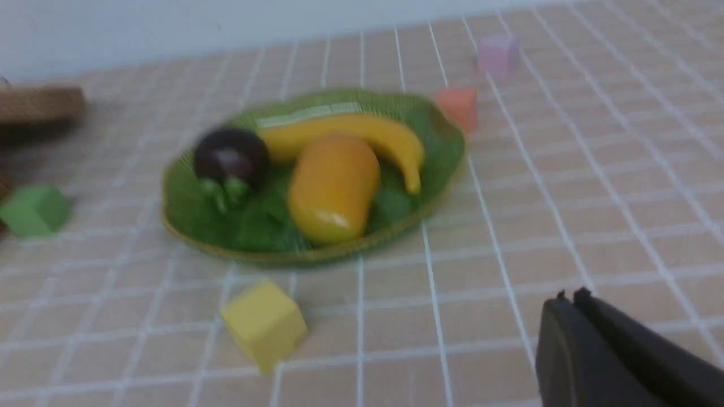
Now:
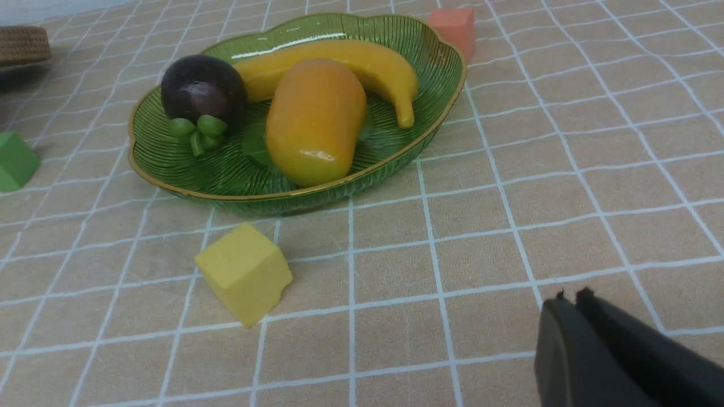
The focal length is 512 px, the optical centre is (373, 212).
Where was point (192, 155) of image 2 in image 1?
[217, 213]
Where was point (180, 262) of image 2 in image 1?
[203, 310]
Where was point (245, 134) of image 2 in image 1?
[265, 192]
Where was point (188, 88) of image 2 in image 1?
[218, 154]
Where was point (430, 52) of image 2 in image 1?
[436, 126]
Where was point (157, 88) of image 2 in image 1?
[188, 151]
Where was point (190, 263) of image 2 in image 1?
[212, 311]
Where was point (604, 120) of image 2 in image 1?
[592, 194]
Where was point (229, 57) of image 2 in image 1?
[253, 122]
